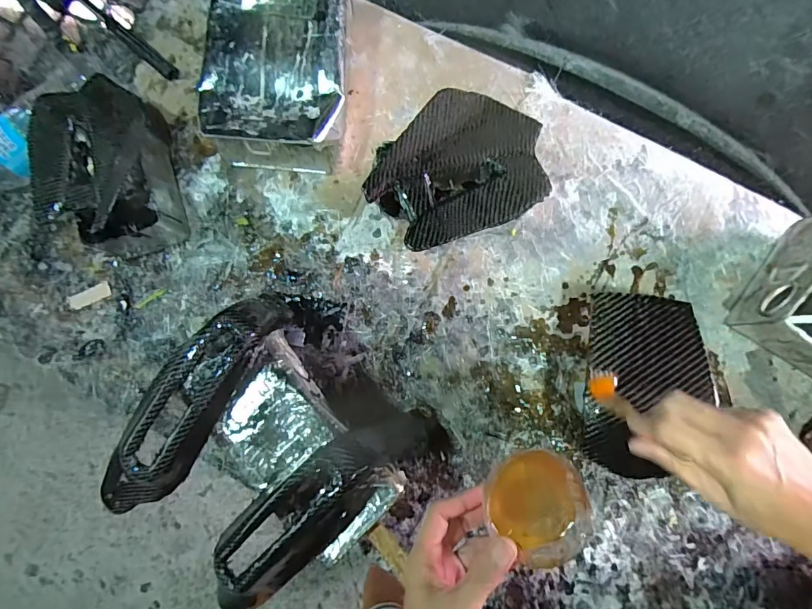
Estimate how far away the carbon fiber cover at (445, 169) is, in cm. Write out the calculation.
Endpoints: (404, 243), (542, 124)
Physical size: about 19.2 cm
Size in the image = sqrt((542 - 404)^2 + (243 - 124)^2) = 182 px
Focal length: about 450 px
Depth = focal length * physical size / size in the image = 450 * 19.2 / 182 = 47.5 cm
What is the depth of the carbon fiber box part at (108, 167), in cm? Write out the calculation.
Endpoints: (108, 77), (108, 253)
Physical size: about 23.4 cm
Size in the image = 253 - 77 = 176 px
Depth = focal length * physical size / size in the image = 450 * 23.4 / 176 = 59.8 cm
